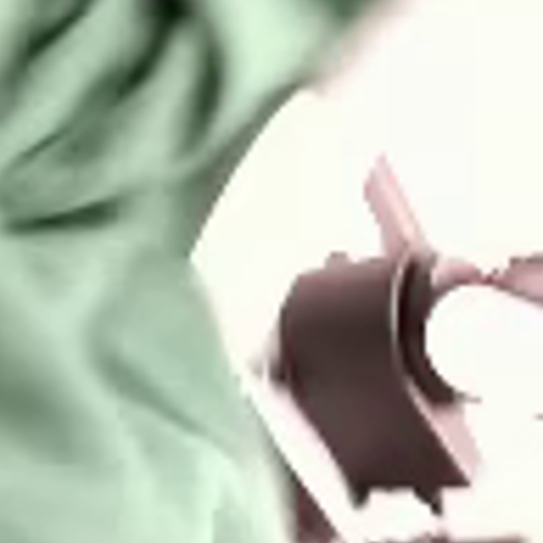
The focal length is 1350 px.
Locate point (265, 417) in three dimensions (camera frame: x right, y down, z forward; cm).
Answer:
(-0.3, 7.6, 69.9)

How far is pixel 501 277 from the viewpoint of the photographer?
0.684 metres

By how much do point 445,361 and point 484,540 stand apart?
0.798ft

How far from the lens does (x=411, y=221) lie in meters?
0.876

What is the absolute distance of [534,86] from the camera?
107.9 cm

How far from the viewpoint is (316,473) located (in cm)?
72.5

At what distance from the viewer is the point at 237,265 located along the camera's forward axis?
2.356 ft

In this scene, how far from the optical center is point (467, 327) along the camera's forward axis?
2.211ft

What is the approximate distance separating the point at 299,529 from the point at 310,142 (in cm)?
22.7

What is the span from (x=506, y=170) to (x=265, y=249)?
1.099 feet

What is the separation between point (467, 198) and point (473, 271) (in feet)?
0.897

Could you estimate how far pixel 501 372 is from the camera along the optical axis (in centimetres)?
68.1

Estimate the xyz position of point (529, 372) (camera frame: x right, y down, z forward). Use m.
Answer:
(0.128, 0.051, 0.679)

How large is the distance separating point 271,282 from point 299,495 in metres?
0.115

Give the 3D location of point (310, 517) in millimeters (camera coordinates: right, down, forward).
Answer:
(22, 134, 728)

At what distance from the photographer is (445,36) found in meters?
0.956

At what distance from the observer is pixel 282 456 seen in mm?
707
